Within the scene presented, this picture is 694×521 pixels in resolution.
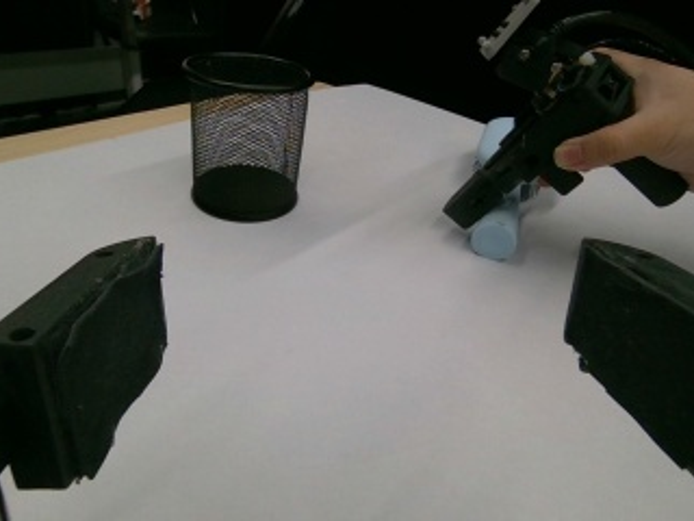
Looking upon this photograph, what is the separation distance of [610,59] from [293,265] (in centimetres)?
22.7

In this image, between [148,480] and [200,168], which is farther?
[200,168]

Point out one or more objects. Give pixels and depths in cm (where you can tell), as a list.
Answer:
- mesh cup (246, 135)
- blue case (497, 233): 33.9 cm

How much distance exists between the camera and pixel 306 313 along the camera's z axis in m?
0.28

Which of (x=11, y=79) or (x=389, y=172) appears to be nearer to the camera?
(x=389, y=172)

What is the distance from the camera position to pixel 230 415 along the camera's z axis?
211mm

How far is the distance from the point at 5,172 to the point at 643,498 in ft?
1.49

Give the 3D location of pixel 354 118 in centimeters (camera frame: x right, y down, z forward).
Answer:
(0.9, -17.1, 56.6)

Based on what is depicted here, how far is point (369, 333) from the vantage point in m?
0.27

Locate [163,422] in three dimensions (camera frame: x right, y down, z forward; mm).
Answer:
(-80, 71, 204)

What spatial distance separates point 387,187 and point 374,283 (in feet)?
0.47

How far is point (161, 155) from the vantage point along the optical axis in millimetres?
416

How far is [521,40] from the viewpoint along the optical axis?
28.0cm

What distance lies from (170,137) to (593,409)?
40.9 cm

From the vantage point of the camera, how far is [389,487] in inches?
7.68

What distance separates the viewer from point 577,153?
0.920 ft

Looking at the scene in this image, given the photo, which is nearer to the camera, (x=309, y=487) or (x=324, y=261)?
(x=309, y=487)

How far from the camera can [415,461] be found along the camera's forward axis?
20.7 centimetres
